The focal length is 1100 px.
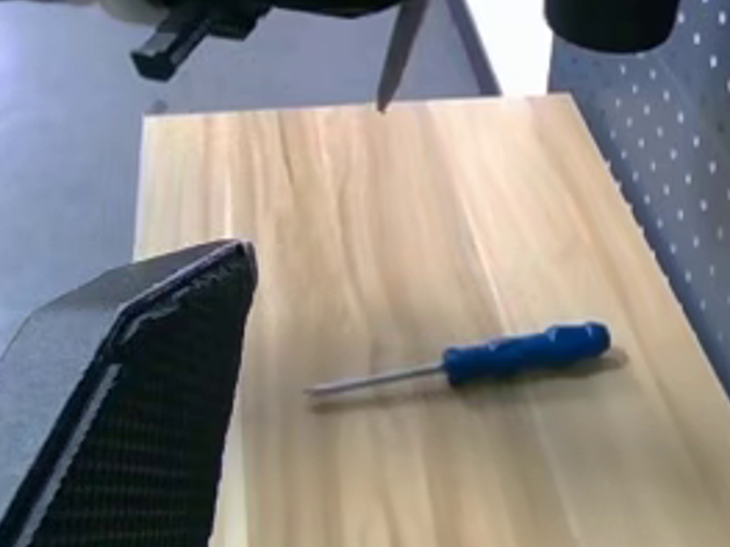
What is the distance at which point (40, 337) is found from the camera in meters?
0.08

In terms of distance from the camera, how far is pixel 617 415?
528mm

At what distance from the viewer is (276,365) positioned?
56.5 centimetres

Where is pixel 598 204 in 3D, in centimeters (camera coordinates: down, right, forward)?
(-4.3, 14.4, 66.4)

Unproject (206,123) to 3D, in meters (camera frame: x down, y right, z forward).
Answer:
(-0.100, -0.102, 0.737)

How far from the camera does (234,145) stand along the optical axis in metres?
0.72

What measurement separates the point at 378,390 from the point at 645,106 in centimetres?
24.6

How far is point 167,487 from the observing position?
0.09m

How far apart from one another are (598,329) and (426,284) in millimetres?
104

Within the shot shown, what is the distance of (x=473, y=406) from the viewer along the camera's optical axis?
0.54m

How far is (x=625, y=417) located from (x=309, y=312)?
176mm

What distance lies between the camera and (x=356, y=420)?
1.752 ft

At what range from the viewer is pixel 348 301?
600 mm

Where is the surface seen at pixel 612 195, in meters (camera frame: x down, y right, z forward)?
(-0.049, 0.154, 0.669)

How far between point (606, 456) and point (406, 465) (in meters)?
0.09

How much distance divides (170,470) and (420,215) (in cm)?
57.5

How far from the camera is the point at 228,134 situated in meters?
0.73

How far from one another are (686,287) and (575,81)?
0.24 m
